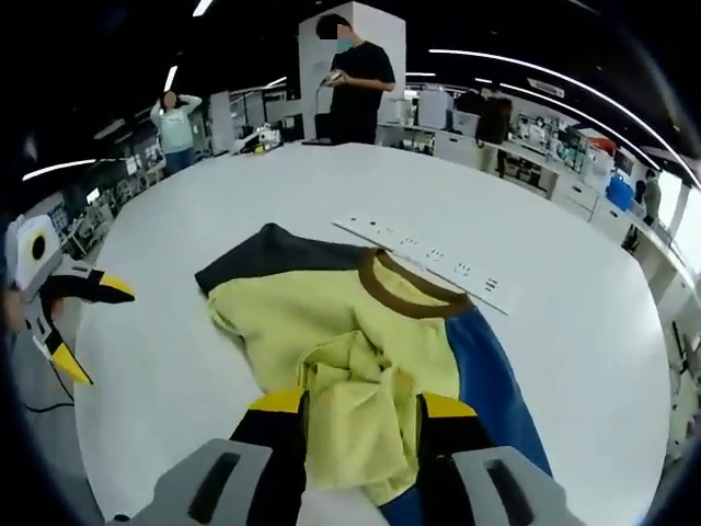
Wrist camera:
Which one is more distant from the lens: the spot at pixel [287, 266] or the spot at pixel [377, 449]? the spot at pixel [287, 266]
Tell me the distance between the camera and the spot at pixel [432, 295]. 0.247 m
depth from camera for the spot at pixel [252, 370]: 0.181 m
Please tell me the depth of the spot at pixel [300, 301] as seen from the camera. 0.211 m
